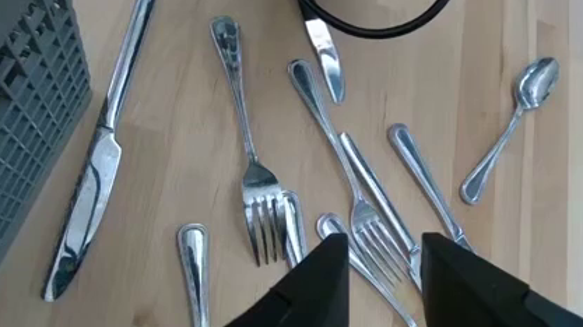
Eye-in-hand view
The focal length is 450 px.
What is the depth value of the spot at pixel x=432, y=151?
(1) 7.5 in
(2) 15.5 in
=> 2
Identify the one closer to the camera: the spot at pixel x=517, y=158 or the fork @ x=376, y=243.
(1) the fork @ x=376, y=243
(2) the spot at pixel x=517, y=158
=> 1
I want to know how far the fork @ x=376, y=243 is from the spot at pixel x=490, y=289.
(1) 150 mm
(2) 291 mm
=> 2
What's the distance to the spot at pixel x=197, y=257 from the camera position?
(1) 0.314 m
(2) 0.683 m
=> 1
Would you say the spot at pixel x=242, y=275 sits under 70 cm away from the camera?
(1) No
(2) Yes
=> 2
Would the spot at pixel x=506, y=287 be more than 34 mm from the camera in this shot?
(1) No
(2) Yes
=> 2
